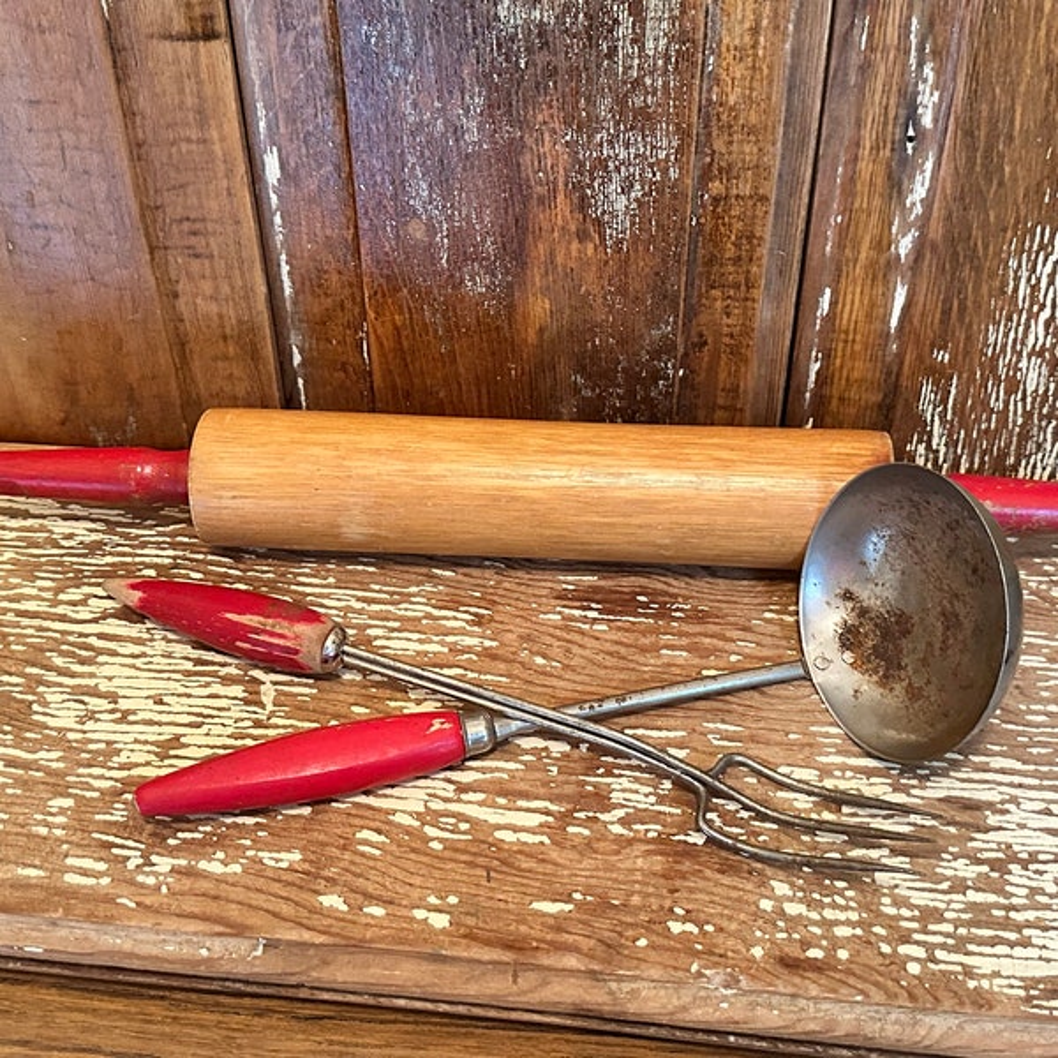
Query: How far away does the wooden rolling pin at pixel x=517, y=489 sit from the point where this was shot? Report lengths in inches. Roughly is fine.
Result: I'd estimate 26 inches.
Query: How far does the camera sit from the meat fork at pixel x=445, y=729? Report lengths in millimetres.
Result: 593 millimetres, roughly.
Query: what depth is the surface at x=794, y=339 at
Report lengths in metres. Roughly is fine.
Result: It's 0.68 metres away.
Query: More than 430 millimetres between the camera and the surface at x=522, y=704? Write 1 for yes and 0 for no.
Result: 1
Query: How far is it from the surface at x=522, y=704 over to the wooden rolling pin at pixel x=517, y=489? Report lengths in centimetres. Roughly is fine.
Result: About 8 centimetres.
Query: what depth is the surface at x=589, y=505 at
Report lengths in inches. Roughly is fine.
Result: It's 26 inches away.
